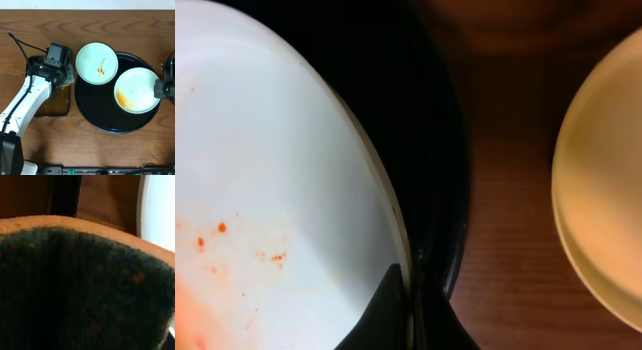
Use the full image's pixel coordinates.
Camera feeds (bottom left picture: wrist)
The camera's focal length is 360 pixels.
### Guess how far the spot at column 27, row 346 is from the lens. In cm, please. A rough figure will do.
Maybe 7cm.

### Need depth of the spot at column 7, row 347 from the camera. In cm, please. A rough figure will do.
That's 7cm.

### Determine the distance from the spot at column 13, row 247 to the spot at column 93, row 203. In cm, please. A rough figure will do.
That's roughly 13cm.

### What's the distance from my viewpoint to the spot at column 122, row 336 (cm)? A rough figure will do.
Roughly 7cm.

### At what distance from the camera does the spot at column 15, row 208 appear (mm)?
Close to 183mm.

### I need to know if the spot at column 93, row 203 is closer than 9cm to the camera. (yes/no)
No.

